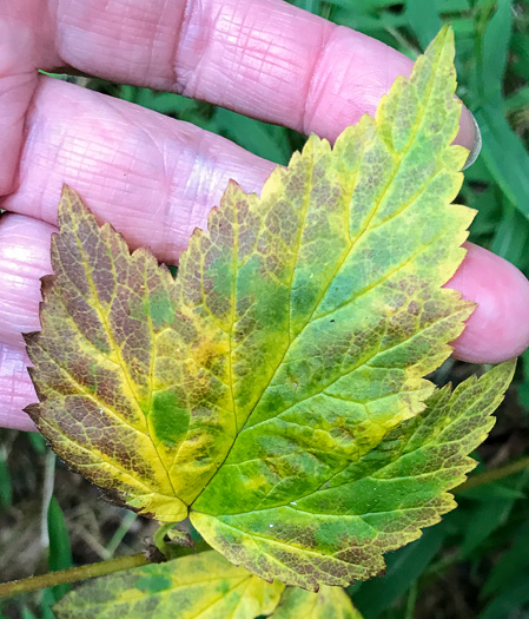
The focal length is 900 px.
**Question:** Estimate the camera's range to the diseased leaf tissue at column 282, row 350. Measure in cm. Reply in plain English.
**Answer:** The estimated depth of the diseased leaf tissue at column 282, row 350 from the camera is 17.0 cm.

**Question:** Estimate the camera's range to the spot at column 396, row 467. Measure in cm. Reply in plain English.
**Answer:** The estimated depth of the spot at column 396, row 467 from the camera is 17.5 cm.

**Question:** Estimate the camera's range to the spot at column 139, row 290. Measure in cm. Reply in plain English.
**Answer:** The estimated depth of the spot at column 139, row 290 from the camera is 16.9 cm.

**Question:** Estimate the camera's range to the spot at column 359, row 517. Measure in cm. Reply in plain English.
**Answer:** The estimated depth of the spot at column 359, row 517 from the camera is 17.5 cm.

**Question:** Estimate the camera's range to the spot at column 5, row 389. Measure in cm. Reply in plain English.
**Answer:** The estimated depth of the spot at column 5, row 389 from the camera is 23.0 cm.

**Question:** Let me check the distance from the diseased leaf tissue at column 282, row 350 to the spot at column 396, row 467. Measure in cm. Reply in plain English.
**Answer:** Between the diseased leaf tissue at column 282, row 350 and the spot at column 396, row 467, the distance is 3.2 cm.

